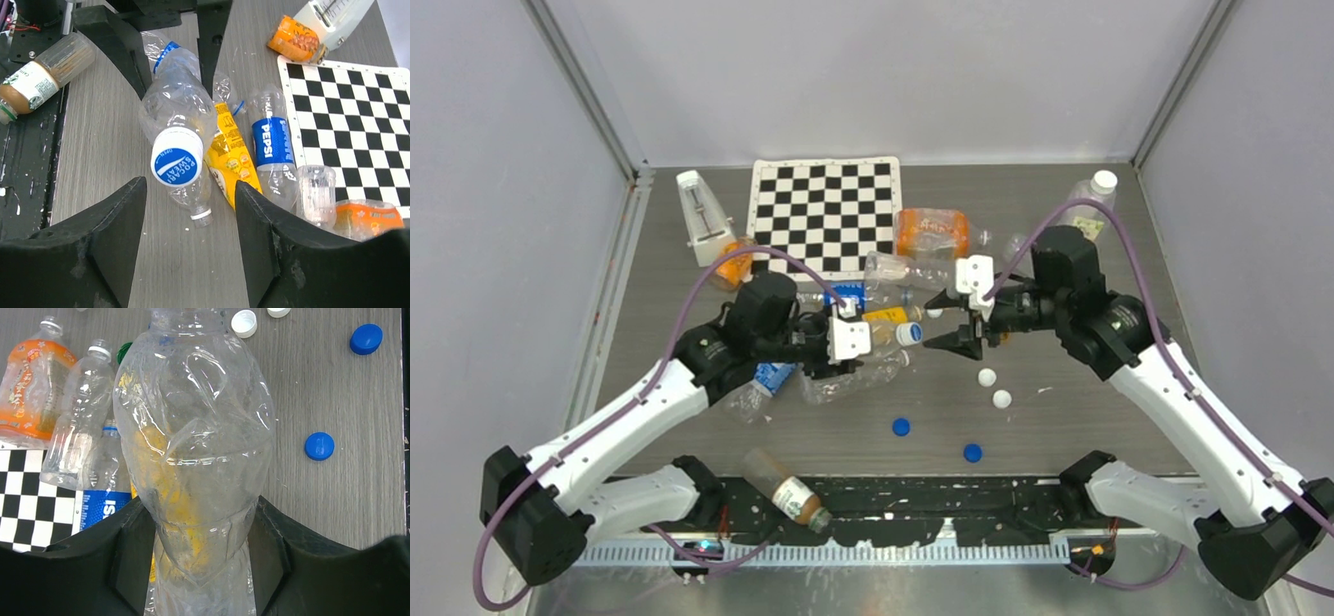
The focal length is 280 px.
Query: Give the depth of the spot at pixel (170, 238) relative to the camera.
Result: 40 centimetres
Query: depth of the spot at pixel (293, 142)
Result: 51 centimetres
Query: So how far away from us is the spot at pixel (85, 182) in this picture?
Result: 39 centimetres
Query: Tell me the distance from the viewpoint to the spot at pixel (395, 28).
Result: 70 centimetres
